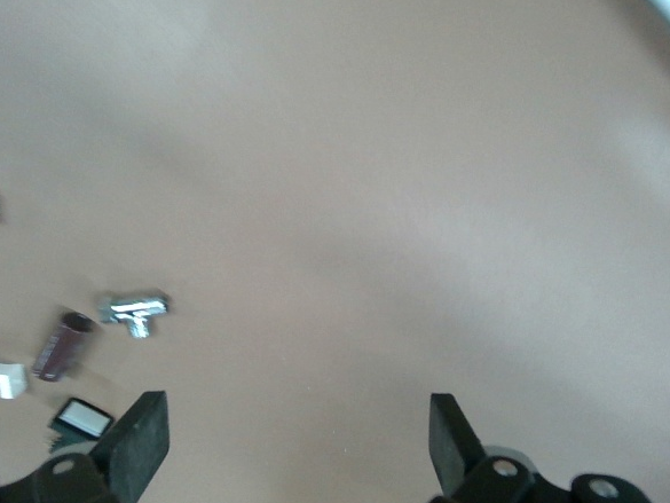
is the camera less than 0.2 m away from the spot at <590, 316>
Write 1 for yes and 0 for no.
0
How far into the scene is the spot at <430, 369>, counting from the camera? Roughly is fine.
0.47 m
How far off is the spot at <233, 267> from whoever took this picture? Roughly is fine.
0.42 m
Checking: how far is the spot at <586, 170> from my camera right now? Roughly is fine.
0.43 m
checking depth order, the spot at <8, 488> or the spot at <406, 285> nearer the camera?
the spot at <8, 488>
